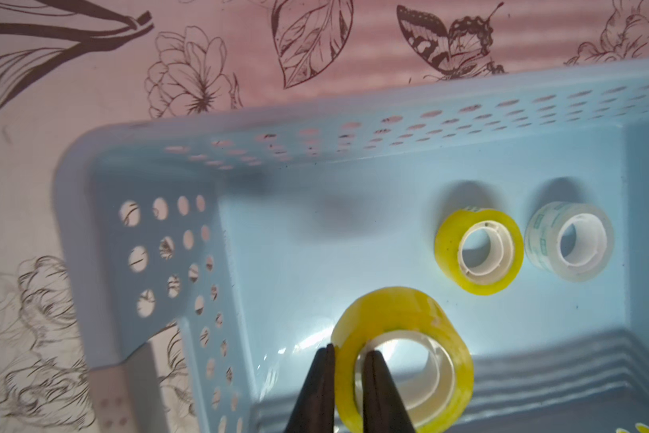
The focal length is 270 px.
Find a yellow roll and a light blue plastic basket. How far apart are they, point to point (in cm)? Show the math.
Yellow roll: pixel (486, 279), depth ≈ 16.1 cm
Light blue plastic basket: pixel (329, 184), depth ≈ 15.9 cm
Offset in the image plane ≈ 10.8 cm
Depth offset = 16.1 - 15.9 = 0.2 cm
Distance = √(offset in the image plane² + depth offset²) = √(10.8² + 0.2²) = 10.8 cm
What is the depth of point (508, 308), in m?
0.180
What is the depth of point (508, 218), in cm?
15.5
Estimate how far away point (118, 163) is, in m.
0.086
